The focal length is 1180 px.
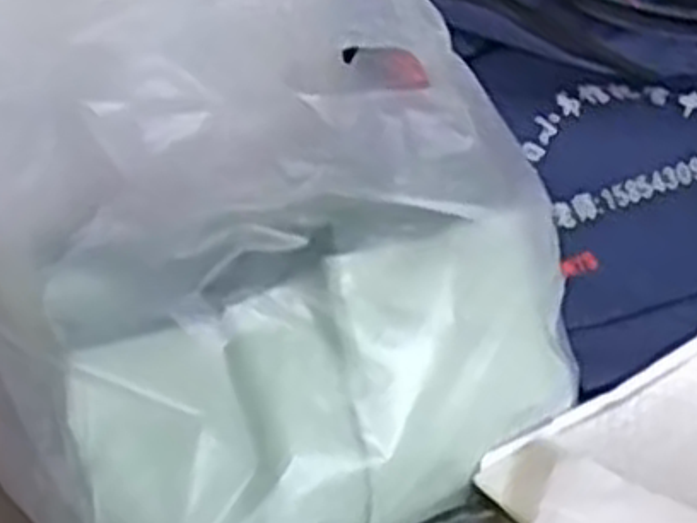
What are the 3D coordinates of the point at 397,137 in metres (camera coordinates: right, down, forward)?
(0.025, -0.064, 0.612)

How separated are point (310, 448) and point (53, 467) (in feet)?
0.44

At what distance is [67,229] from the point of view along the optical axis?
0.56m

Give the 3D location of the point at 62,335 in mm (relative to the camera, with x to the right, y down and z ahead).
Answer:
(-142, 37, 573)

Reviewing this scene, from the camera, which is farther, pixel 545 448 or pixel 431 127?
pixel 545 448

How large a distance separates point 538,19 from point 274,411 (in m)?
0.34

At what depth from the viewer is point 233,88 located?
23.01 inches

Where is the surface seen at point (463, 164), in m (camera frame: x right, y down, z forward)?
(0.061, -0.052, 0.639)

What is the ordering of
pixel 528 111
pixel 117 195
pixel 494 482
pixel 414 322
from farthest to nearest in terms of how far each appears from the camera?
1. pixel 528 111
2. pixel 494 482
3. pixel 414 322
4. pixel 117 195

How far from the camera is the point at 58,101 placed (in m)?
0.56

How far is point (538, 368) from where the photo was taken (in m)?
0.71

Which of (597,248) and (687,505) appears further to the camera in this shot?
(597,248)

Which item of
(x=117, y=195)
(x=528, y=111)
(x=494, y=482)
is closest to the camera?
(x=117, y=195)

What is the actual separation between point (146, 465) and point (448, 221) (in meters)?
0.21

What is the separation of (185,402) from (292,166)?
0.13 m

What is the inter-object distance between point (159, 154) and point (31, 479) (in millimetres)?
182

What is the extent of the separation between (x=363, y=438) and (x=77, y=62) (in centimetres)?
24.7

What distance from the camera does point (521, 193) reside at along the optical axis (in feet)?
2.30

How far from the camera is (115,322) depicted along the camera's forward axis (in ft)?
1.93

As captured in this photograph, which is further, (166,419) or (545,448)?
(545,448)

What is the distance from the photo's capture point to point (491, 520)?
0.69m

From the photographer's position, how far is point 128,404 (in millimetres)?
589

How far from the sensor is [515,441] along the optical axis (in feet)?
2.37
